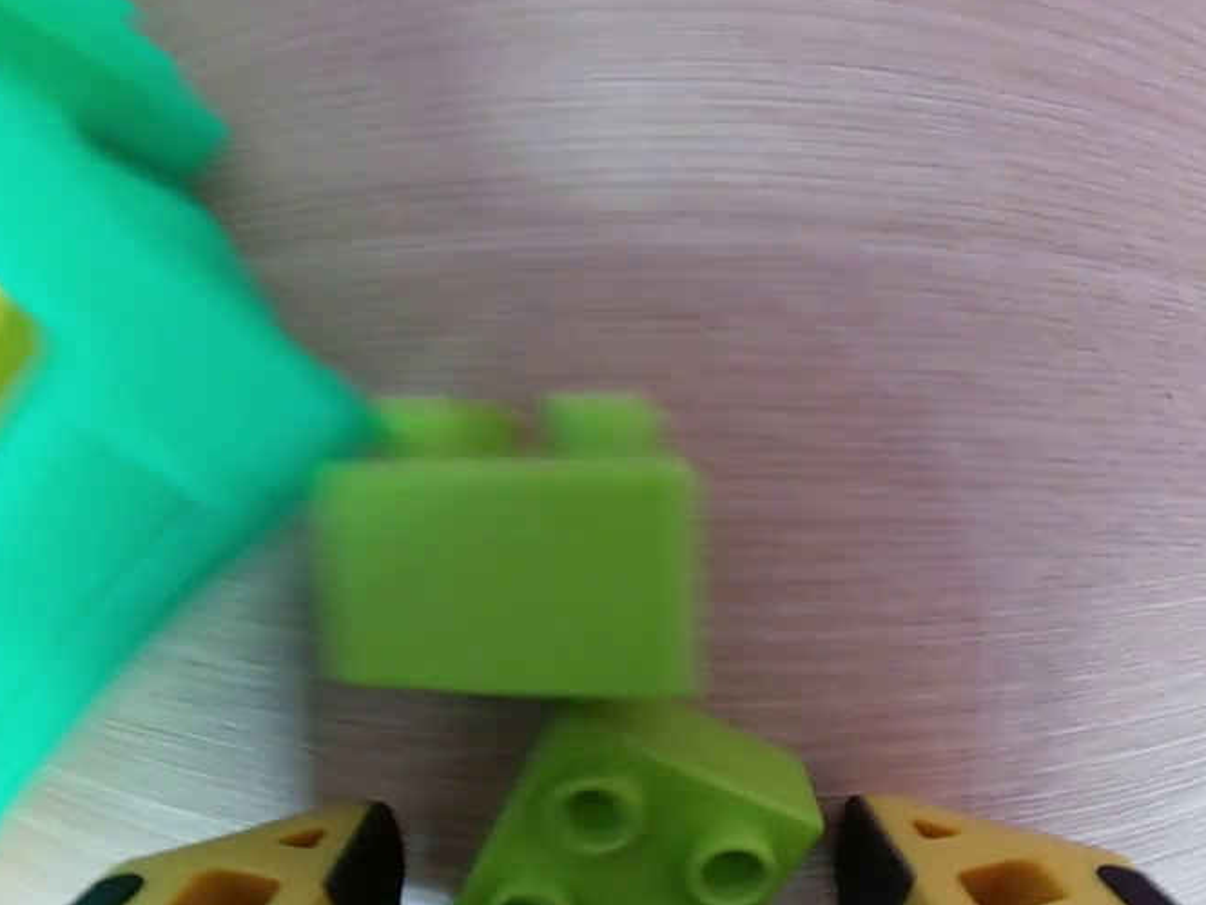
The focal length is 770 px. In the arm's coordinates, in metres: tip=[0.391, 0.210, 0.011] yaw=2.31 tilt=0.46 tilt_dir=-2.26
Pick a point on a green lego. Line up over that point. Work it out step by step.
Green lego: at (651, 827)
Going straight down, the gripper lands at: (622, 841)
Gap right in the image ≈ 0.004 m
Gap up in the image ≈ 0.012 m
Image right, in the arm's axes = (cos(yaw), sin(yaw)) = (cos(2.31), sin(2.31)) = (-0.674, 0.739)
Image up, in the arm's axes = (-sin(yaw), cos(yaw)) = (-0.739, -0.674)
Move = gap right · image right + gap up · image up = 0.004 · (-0.674, 0.739) + 0.012 · (-0.739, -0.674) = (-0.012, -0.005) m
Goal = tip + move = (0.391, 0.210) + (-0.012, -0.005) = (0.379, 0.205) m
Length of the move = √((-0.012)² + (-0.005)²) = 0.013 m
Already lined up (within 0.02 m)? 0.013 < 0.02, so yes
